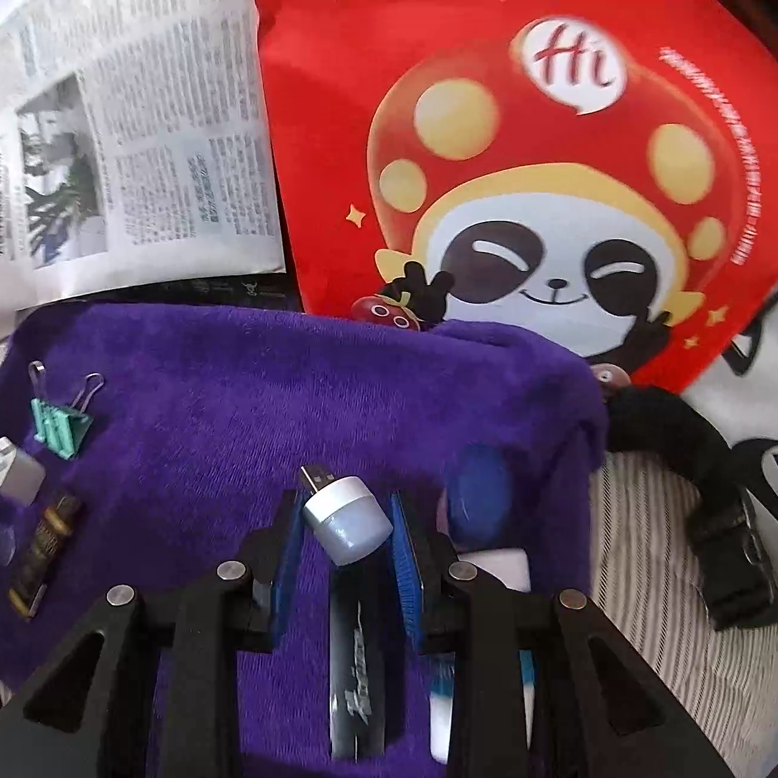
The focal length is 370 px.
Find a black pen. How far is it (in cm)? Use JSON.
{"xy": [354, 664], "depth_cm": 10.6}
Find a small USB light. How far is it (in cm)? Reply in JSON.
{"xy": [345, 521], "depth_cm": 10.5}
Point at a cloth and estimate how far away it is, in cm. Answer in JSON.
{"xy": [231, 407], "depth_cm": 17.2}
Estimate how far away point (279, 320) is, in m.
0.158
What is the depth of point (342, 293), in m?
0.162
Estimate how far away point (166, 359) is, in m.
0.176
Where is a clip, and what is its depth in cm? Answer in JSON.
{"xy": [60, 425], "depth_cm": 15.4}
